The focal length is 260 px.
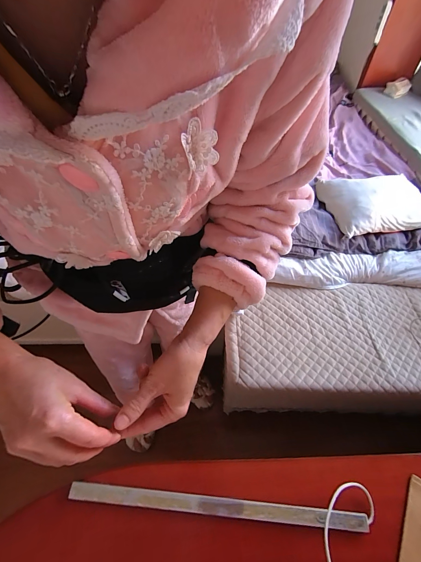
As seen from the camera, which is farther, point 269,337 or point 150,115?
point 269,337

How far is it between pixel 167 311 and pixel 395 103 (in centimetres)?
182.8

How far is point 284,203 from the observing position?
288mm

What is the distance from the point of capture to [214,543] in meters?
0.328

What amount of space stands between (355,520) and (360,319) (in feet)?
1.966

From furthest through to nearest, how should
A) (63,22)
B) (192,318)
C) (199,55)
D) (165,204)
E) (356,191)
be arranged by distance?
(356,191) > (192,318) > (165,204) > (63,22) > (199,55)

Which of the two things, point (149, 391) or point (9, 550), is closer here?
point (149, 391)

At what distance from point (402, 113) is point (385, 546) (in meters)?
1.854

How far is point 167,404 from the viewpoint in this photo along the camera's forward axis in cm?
28.6

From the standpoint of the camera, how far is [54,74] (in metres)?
0.152

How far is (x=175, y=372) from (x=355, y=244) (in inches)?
34.85

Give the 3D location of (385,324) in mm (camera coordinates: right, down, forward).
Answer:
(562, 139, 803)

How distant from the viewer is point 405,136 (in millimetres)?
1264

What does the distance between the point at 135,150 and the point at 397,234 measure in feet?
3.487

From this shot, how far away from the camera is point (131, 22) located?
11.8cm

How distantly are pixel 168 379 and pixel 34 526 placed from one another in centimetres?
27.4

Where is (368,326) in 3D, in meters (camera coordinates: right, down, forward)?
(0.503, 0.144, 0.799)

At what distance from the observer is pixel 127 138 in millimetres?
157

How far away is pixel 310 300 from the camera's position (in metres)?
0.858

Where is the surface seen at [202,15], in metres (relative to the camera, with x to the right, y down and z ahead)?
(-0.003, -0.106, 0.103)

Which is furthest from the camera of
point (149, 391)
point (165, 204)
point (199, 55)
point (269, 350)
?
point (269, 350)

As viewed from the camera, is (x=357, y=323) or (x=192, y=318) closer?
(x=192, y=318)

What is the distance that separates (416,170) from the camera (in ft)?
3.587
